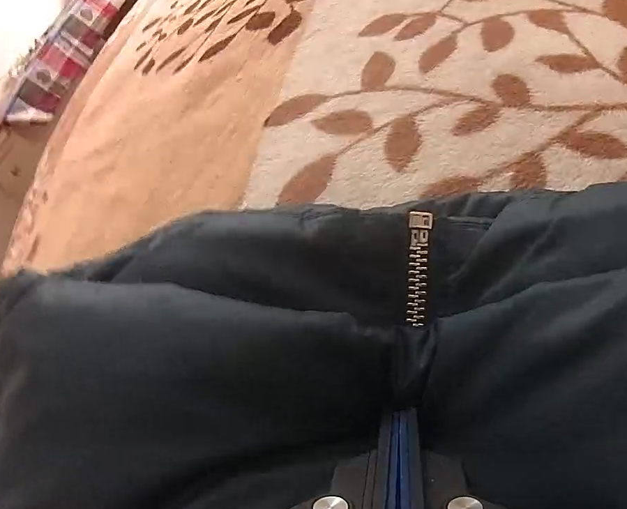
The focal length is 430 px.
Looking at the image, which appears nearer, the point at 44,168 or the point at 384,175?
the point at 384,175

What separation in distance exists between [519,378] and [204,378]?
0.080 meters

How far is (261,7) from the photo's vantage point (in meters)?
0.289

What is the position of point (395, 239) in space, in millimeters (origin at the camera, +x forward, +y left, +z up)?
(110, -21, 4)

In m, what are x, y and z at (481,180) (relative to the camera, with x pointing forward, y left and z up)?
(0.139, -0.057, 0.027)

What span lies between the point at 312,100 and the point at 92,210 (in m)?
0.189

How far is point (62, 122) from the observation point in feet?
1.684

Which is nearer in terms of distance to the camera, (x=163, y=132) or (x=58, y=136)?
(x=163, y=132)

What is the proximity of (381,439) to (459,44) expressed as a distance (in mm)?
168

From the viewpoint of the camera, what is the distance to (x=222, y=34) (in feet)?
0.986

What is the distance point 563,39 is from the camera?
0.480 feet

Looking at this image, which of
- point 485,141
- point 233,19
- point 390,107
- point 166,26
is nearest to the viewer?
point 485,141

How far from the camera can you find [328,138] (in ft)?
0.609

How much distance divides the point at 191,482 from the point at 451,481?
73 mm

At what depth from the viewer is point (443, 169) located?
0.489ft

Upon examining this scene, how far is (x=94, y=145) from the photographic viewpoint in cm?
34.9

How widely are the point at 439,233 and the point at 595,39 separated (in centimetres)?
12.5

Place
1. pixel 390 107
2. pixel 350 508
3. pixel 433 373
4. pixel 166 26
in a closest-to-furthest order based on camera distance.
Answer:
pixel 350 508 < pixel 433 373 < pixel 390 107 < pixel 166 26

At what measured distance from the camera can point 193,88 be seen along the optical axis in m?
0.281

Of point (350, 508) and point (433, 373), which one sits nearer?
point (350, 508)

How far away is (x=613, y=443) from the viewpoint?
0.227ft

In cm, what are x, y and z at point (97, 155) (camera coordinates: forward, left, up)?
(33.2, 18.8, 8.9)
